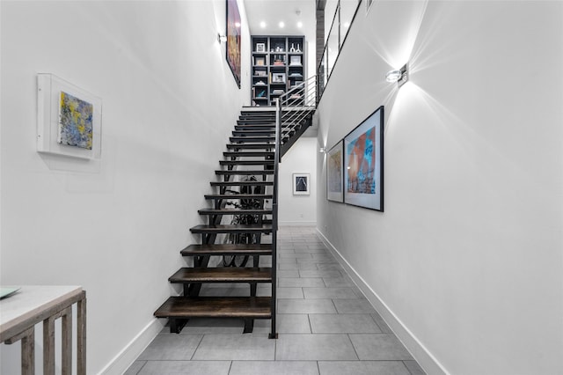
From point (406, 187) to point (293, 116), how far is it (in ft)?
17.5

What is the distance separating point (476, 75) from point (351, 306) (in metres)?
2.38

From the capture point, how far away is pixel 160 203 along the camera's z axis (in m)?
2.39

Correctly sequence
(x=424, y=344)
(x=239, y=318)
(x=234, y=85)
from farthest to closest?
(x=234, y=85) > (x=239, y=318) > (x=424, y=344)

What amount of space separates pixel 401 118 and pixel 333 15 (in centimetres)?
449

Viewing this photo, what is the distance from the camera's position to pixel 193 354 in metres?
2.00

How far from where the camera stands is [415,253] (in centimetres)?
196

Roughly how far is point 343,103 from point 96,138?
3.43 m

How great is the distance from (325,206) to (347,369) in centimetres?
431

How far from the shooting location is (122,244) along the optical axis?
1.82 metres

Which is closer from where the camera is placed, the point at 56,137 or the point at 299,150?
the point at 56,137

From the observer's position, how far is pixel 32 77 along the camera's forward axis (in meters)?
1.18

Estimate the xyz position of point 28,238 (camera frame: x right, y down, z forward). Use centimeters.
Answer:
(-113, 23, 117)

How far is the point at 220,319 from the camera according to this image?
2533mm

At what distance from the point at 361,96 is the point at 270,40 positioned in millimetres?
7491

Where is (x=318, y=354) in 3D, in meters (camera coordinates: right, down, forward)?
(0.29, 1.27, 2.00)

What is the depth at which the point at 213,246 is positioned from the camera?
298cm

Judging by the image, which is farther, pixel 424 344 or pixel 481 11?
pixel 424 344

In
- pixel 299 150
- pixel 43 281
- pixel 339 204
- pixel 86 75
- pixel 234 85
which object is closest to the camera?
pixel 43 281

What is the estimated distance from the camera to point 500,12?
1.17m

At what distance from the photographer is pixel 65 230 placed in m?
1.35

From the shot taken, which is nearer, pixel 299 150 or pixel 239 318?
pixel 239 318

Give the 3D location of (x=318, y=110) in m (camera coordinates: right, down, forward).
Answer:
(0.94, -1.94, 6.59)
